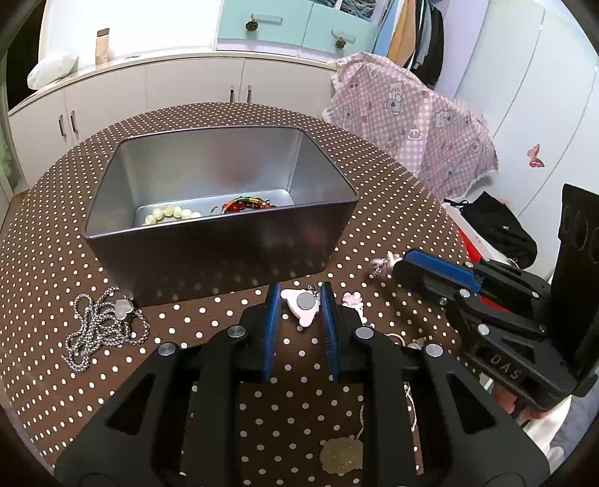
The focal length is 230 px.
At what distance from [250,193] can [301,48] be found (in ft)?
3.165

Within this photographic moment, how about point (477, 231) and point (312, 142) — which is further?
point (477, 231)

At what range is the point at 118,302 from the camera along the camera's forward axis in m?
0.102

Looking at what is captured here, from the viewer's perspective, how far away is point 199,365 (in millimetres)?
64

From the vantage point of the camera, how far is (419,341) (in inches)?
5.52

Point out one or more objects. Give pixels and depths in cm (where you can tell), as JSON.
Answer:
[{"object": "heart tag", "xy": [123, 309], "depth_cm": 10.1}, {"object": "yellowish pendant", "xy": [341, 454]}, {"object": "pearl bracelet", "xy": [170, 215]}, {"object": "pink checked cloth", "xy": [409, 123], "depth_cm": 66.4}, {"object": "grey metal tin", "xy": [225, 247], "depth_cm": 10.4}]

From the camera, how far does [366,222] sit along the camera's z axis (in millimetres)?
215

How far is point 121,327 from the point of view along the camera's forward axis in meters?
0.098

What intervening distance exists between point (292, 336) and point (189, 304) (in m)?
0.066

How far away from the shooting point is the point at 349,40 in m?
0.786

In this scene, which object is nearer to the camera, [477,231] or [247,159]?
[247,159]

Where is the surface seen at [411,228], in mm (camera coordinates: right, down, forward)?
(117, -3, 226)

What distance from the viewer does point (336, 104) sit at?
3.032ft

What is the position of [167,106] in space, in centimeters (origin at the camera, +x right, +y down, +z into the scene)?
(-50.2, -47.2, 67.1)

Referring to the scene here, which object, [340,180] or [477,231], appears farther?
[477,231]

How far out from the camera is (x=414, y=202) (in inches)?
10.25

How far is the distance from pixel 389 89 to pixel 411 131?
0.208m

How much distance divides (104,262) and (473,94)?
1.577 metres
